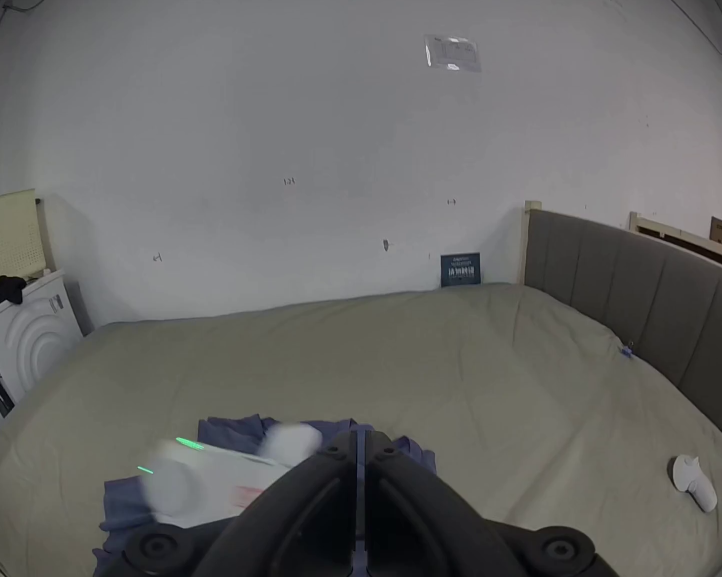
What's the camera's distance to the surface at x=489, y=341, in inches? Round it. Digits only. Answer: 27
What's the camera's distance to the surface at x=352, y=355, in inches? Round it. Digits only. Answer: 27
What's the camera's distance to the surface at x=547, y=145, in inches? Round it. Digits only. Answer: 39
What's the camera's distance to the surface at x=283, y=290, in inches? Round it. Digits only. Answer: 44
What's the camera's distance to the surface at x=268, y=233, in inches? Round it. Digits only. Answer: 41
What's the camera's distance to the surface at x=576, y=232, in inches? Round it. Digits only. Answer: 28
